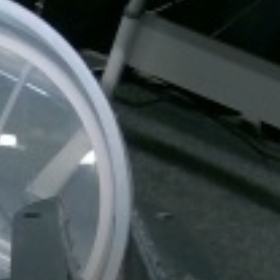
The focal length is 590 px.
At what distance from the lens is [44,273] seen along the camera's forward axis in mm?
81

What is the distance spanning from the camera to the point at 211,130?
1.939 metres

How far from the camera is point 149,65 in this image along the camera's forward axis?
1.560 m

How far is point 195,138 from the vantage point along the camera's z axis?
187.0cm

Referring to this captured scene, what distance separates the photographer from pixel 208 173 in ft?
5.724

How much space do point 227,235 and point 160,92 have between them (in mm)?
638

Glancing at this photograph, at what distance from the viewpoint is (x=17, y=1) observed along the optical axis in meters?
1.994

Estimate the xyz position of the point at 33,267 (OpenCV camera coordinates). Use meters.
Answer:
(-0.016, 0.019, 0.083)

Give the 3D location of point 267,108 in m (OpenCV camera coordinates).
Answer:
(0.312, -0.072, 1.559)

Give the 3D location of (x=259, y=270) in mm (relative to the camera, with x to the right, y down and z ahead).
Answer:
(291, 326, 1485)

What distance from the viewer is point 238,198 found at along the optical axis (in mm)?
1694

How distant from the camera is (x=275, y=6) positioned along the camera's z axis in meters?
1.727

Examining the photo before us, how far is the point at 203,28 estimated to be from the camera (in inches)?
68.89
